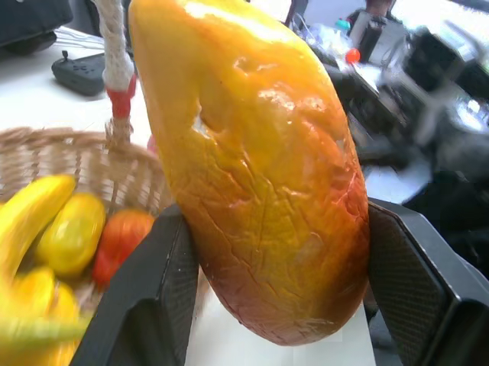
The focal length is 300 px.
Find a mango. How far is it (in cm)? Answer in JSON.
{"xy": [259, 168], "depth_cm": 6.5}
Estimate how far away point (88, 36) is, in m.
0.682
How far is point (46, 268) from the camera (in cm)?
23.1
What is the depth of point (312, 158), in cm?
6.7
